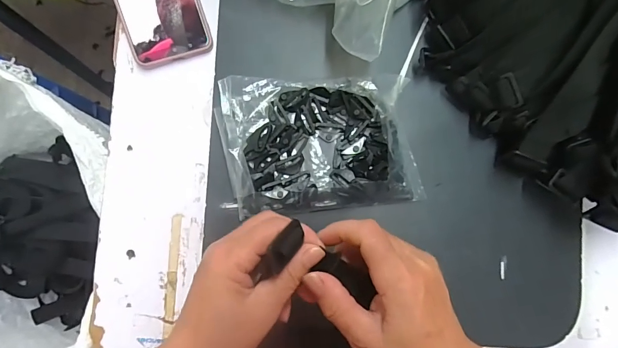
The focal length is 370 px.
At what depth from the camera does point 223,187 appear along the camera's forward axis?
0.37 metres

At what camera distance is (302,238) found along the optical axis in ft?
0.80

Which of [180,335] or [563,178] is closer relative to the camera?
[180,335]

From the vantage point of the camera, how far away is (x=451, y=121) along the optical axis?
1.244 ft

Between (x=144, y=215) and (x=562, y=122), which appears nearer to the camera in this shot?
(x=562, y=122)

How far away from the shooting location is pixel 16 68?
1.262 feet

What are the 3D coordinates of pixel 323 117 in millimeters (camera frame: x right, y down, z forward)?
(14, -57, 369)

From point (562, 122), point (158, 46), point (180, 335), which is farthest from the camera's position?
point (158, 46)

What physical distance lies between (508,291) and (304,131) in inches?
10.32

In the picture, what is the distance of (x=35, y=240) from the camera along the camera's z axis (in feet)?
1.71

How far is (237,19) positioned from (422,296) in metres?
0.31

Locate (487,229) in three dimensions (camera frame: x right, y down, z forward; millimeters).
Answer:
(183, 57, 375)

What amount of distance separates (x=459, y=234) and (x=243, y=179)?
0.742ft

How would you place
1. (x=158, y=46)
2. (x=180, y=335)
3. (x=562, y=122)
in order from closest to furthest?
1. (x=180, y=335)
2. (x=562, y=122)
3. (x=158, y=46)

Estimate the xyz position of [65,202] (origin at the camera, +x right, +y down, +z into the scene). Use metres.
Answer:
(-0.365, 0.042, 0.548)

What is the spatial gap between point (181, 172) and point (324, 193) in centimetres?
14.5

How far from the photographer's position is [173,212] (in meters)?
0.36

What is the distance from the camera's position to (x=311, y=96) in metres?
0.37

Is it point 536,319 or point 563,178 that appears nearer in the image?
point 563,178

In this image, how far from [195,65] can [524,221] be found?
1.216 ft

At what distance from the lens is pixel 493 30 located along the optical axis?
323mm

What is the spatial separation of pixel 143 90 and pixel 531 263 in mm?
432

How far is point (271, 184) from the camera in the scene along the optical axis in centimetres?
36.0
